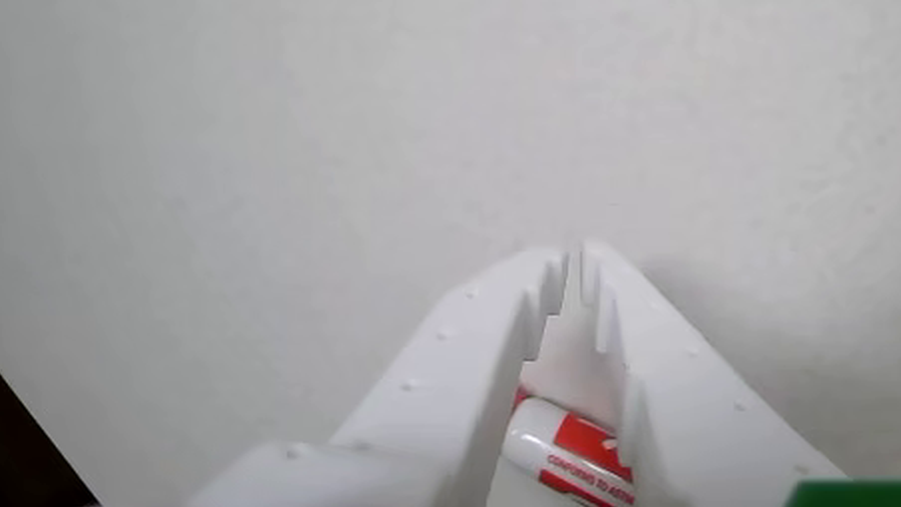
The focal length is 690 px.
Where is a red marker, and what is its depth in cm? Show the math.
Location: (571, 454)
Edge pixels: (554, 490), (590, 421)
Span in the image = √((590 − 554)² + (490 − 421)²) = 78 px
Real span ≈ 1.8 cm
Depth = focal length × real span / span in the image = 690 × 1.8 / 78 = 15.9 cm
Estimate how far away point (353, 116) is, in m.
0.189
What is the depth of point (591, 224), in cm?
16.9
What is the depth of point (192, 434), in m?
0.234
